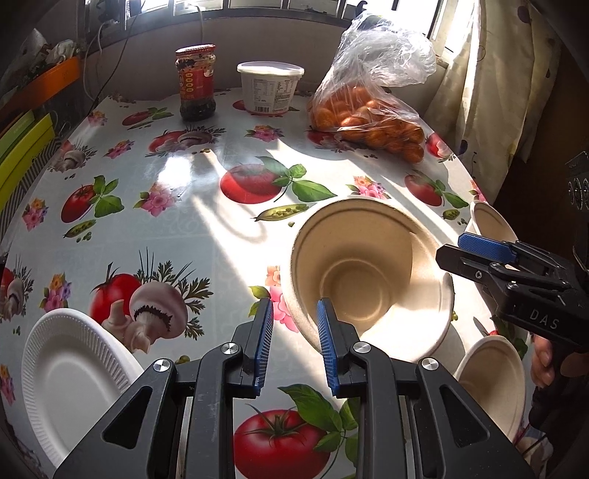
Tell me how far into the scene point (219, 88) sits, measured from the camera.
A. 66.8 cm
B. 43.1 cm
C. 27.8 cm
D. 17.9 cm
B. 43.1 cm
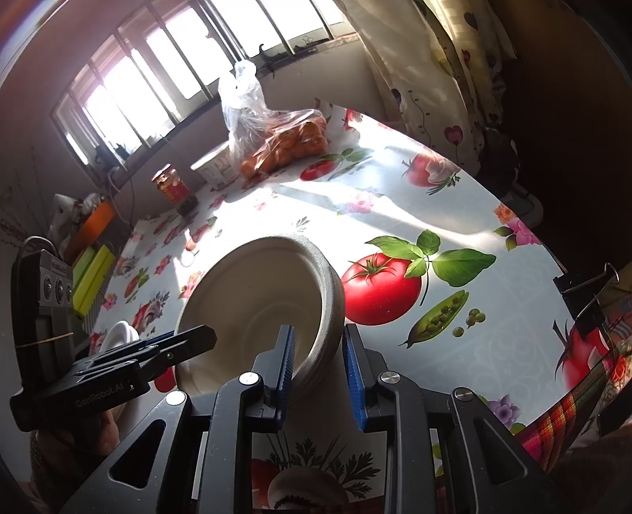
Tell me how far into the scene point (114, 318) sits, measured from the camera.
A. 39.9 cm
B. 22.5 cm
A. 39.9 cm
